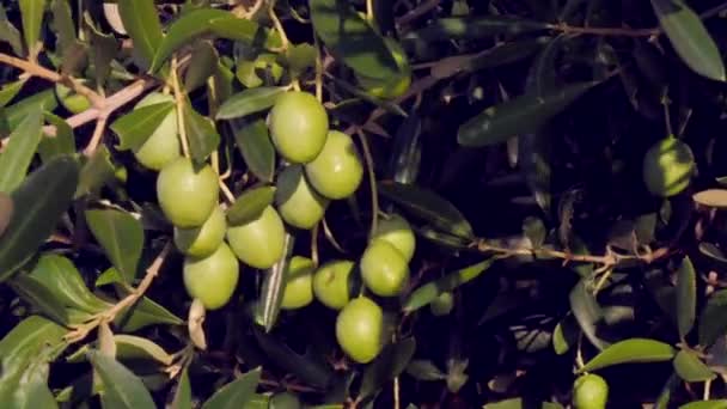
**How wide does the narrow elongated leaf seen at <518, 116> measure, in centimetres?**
1.1 cm

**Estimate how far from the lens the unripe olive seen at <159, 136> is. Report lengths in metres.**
0.516 m

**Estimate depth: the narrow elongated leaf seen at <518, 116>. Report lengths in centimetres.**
52.6 cm

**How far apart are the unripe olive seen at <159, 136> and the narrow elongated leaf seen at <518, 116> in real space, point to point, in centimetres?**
10.9 cm

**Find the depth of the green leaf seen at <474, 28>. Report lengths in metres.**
0.529 m

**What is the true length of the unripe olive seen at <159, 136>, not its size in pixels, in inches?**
0.9 in

